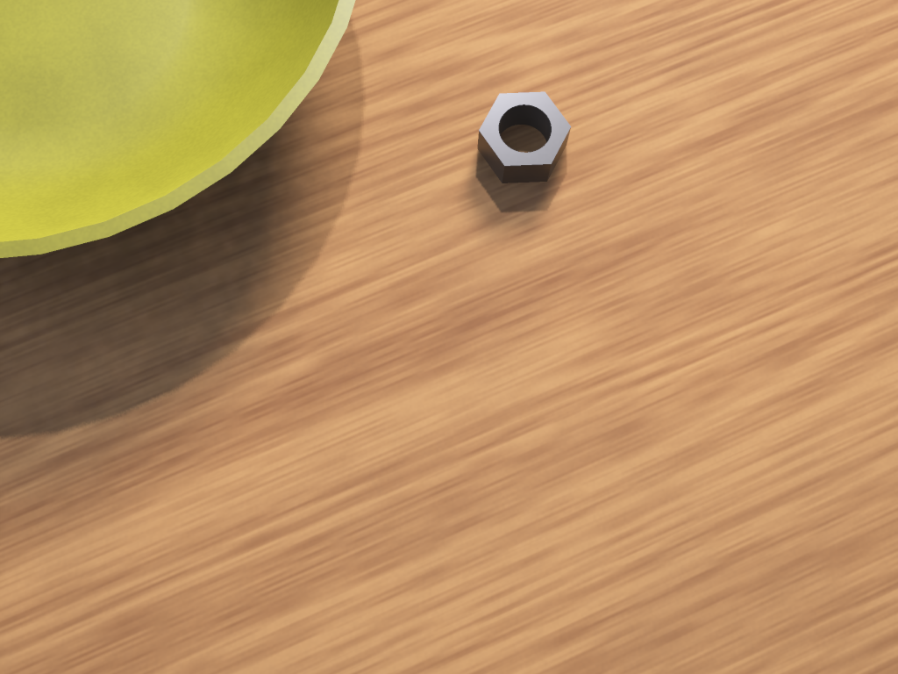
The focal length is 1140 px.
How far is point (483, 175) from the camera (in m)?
0.234
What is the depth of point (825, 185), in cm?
23.5
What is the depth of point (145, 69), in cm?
23.6
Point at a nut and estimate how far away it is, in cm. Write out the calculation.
Position in the image: (527, 114)
Edges: (523, 92), (523, 182)
Size in pixels = 182 - 92 = 90 px
True size: about 1.8 cm
Distance = focal length * true size / size in pixels = 1140 * 1.8 / 90 = 22.8 cm
